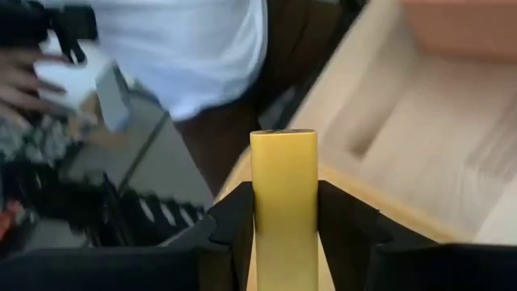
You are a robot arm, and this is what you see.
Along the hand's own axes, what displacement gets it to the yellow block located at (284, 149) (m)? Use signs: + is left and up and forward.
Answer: 0.002, 0.023, -0.012
